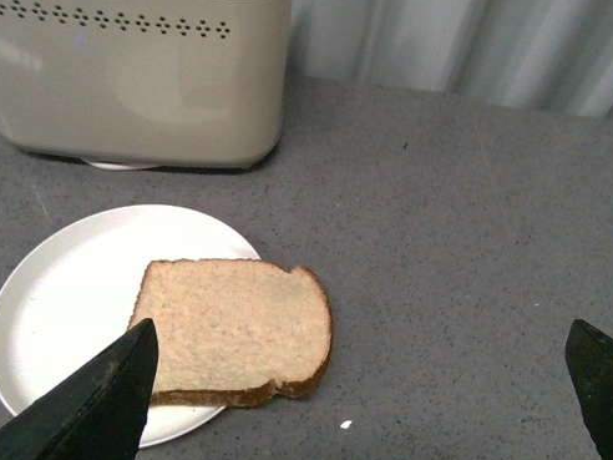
- Where along the depth axis is the spot at x=50, y=0, counting from the camera?
A) 32 centimeters
B) 17 centimeters
- A) 32 centimeters
- What's the z-distance of the spot at x=70, y=283 from the camera?
A) 36 centimeters
B) 9 centimeters
C) 75 centimeters
D) 18 centimeters
- A) 36 centimeters
- Distance from the spot at x=170, y=324 to the spot at x=50, y=0?
A) 23 centimeters
B) 42 centimeters
- A) 23 centimeters
